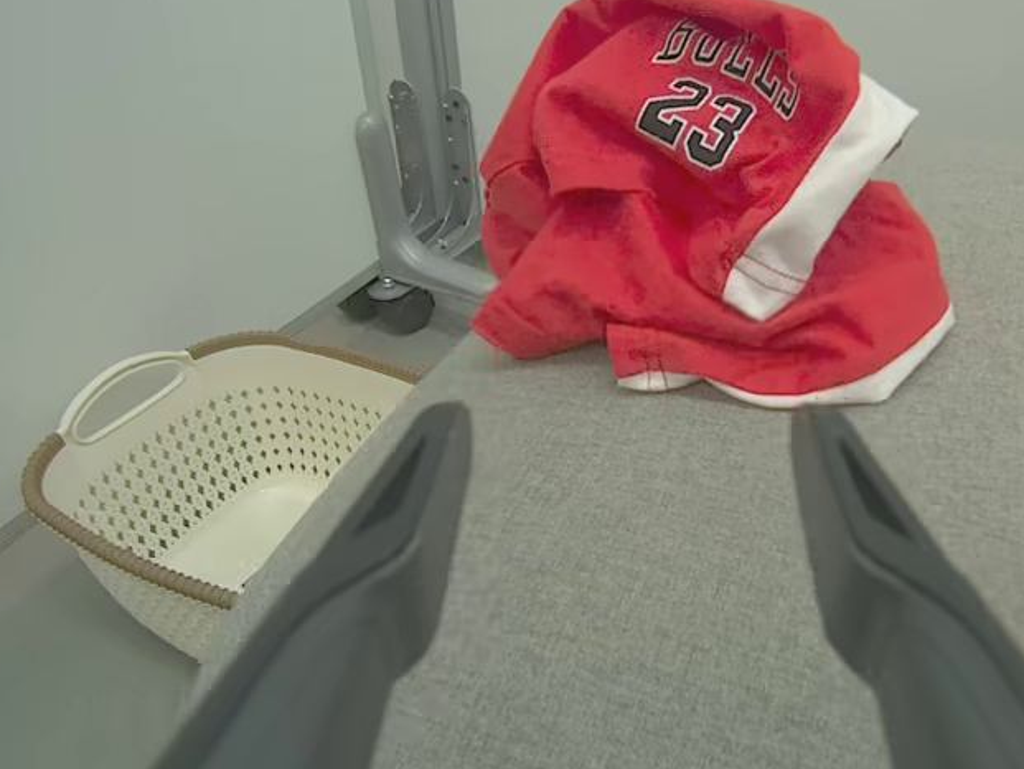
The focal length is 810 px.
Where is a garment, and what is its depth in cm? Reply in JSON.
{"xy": [698, 236], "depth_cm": 29.3}
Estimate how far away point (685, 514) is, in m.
0.241
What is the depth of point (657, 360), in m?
0.278
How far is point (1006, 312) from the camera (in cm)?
30.9
